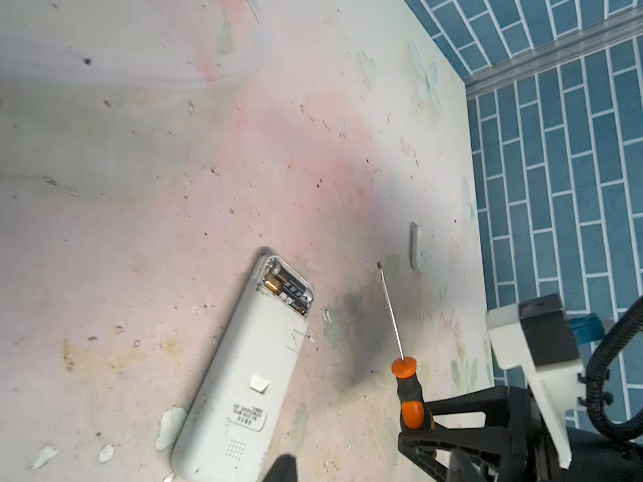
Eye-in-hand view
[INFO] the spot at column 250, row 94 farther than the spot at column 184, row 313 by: 6.2 centimetres
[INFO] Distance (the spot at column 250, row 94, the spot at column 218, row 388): 19.2 centimetres
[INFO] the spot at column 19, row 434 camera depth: 15.9 centimetres
